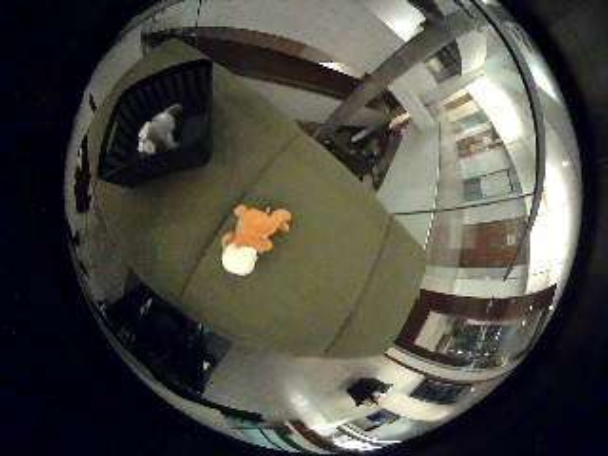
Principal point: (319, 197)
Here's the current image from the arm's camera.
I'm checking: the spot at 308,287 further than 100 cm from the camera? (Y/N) N
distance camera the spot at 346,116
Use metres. 4.72 m from the camera.
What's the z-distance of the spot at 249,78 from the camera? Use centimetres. The camera is 284 cm from the spot at 249,78.
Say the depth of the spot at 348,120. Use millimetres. 5125 mm.
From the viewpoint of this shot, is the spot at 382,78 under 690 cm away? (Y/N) Y
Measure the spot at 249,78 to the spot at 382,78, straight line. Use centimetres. I'd say 377 cm.
